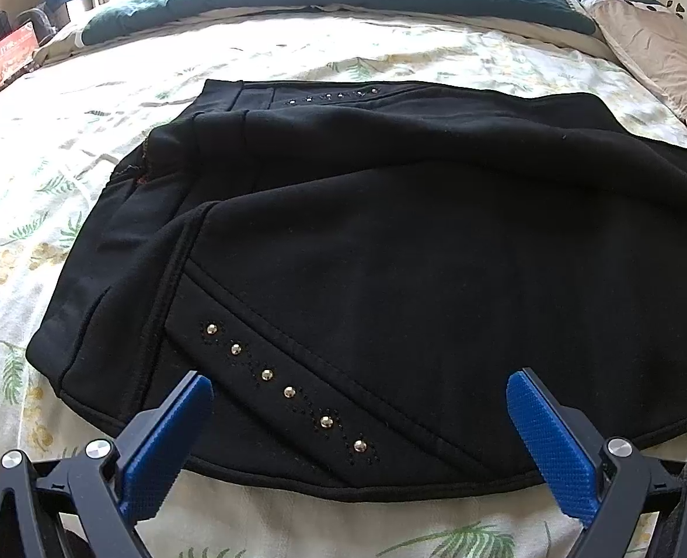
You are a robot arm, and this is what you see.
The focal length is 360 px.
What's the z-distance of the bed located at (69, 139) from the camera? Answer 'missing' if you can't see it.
29.8 cm.
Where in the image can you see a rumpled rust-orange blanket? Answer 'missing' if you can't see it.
missing
